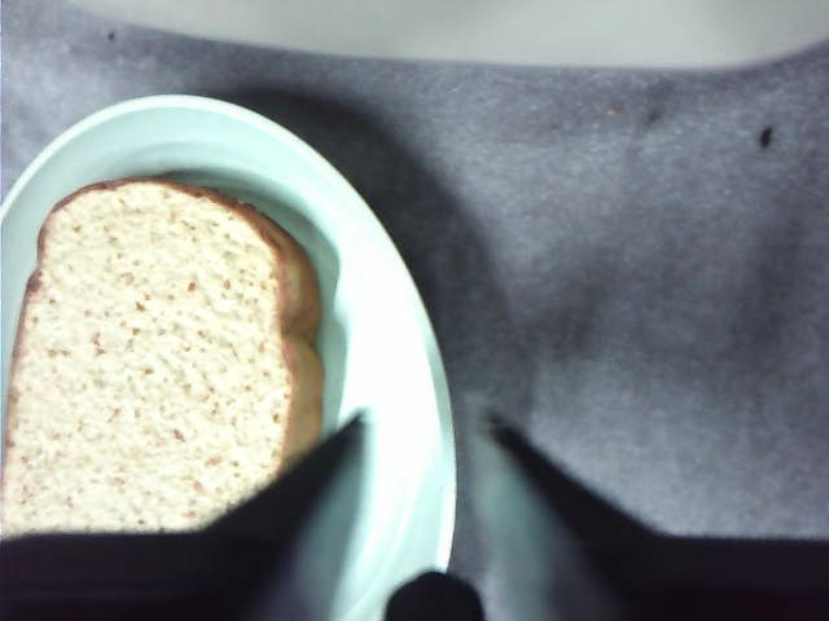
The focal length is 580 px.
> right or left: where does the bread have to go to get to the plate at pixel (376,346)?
right
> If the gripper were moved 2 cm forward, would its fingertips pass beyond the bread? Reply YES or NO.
NO
